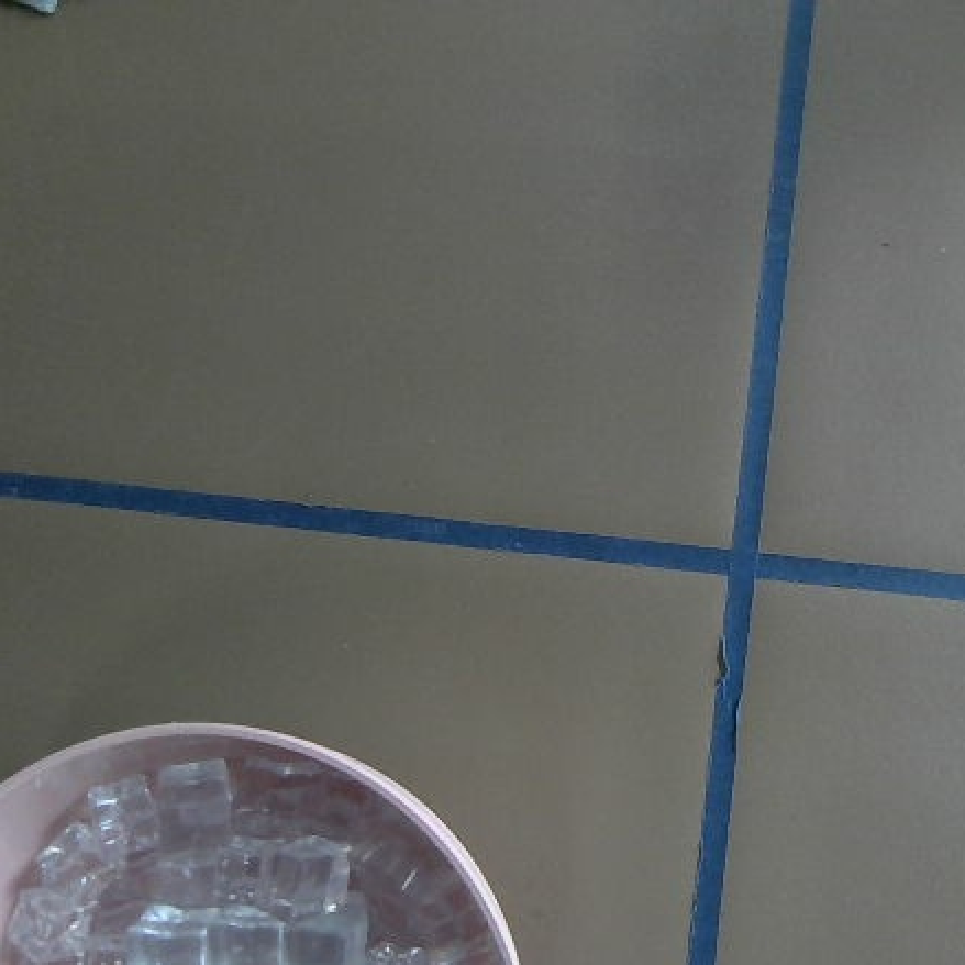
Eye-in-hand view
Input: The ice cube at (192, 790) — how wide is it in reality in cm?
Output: 2.4 cm
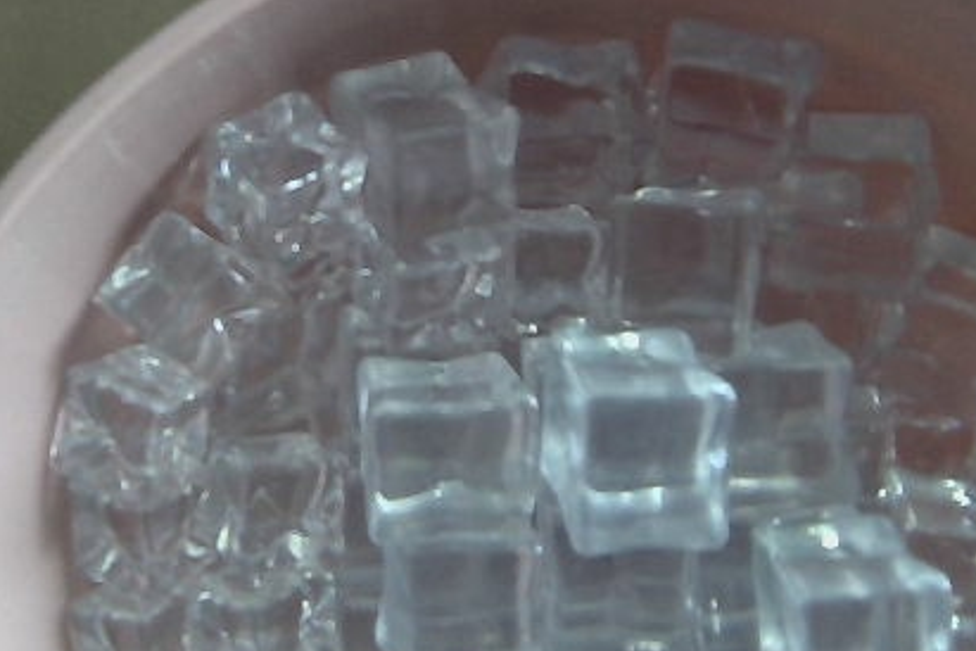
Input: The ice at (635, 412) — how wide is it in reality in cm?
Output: 2.7 cm
